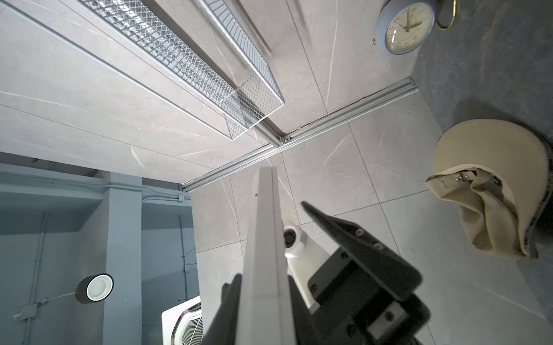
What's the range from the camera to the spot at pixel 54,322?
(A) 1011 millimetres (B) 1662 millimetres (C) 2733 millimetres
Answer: B
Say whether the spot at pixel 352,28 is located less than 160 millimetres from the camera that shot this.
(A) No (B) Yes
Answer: A
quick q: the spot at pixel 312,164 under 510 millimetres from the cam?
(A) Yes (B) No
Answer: B
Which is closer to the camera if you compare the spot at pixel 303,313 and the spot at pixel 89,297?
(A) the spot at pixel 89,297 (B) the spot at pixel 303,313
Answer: B
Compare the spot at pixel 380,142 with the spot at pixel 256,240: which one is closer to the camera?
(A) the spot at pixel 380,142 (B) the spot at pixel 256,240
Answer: B
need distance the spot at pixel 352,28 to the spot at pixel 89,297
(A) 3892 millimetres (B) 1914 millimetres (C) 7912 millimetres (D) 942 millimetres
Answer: B
